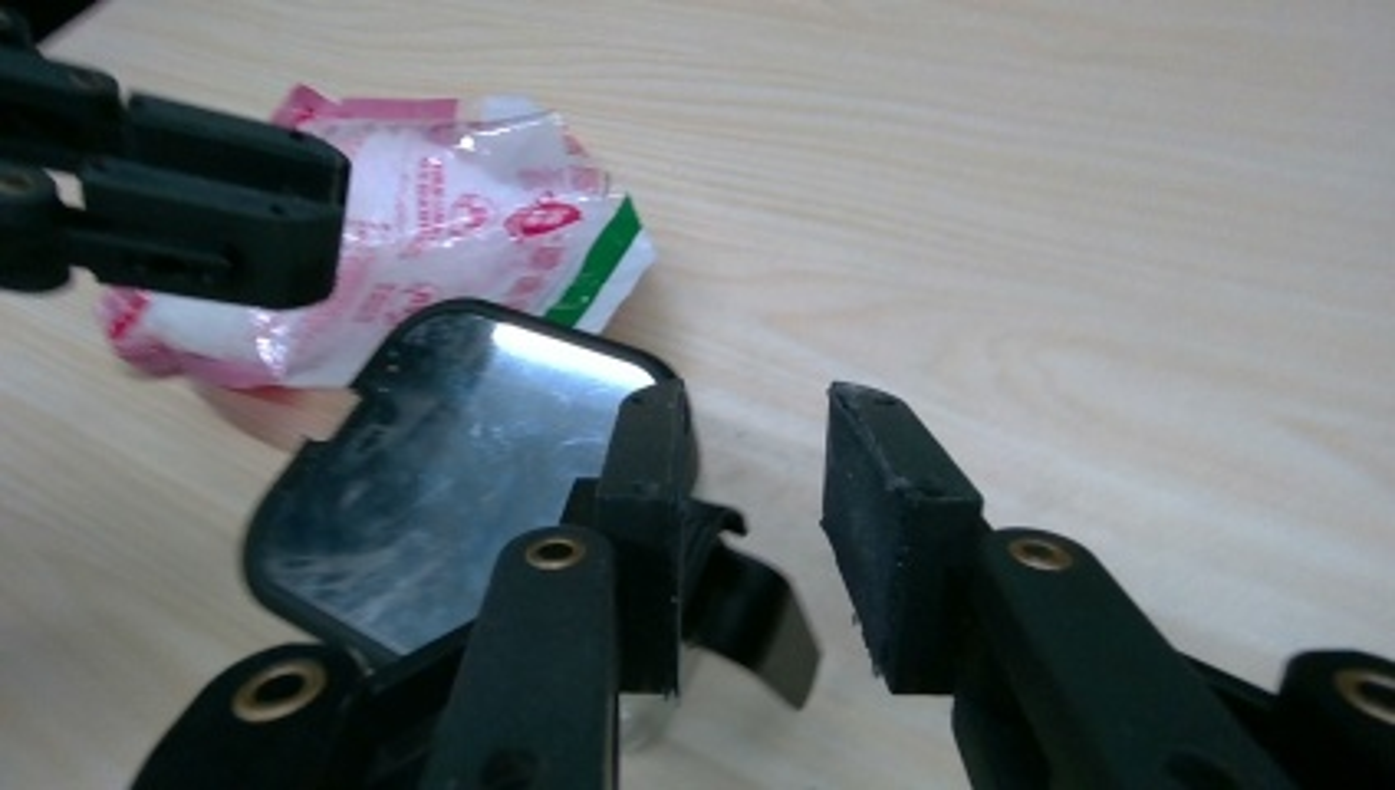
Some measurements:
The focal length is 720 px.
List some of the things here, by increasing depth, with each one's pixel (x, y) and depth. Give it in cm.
1. black rectangular mirror: [472, 429]; 13.9 cm
2. pink white plastic package: [449, 199]; 26.2 cm

